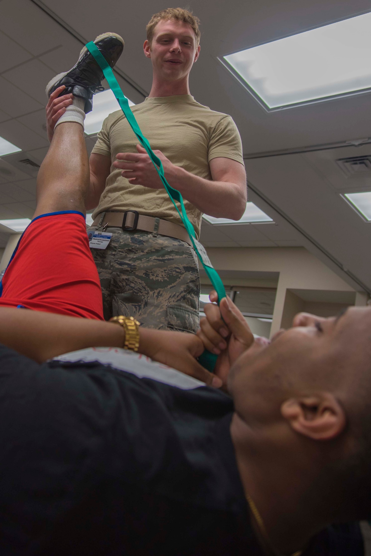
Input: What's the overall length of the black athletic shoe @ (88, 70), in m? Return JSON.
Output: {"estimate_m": 0.29}
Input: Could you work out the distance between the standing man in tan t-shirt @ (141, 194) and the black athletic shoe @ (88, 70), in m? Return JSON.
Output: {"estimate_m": 0.42}
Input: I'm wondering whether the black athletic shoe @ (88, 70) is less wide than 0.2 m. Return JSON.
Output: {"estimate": true}
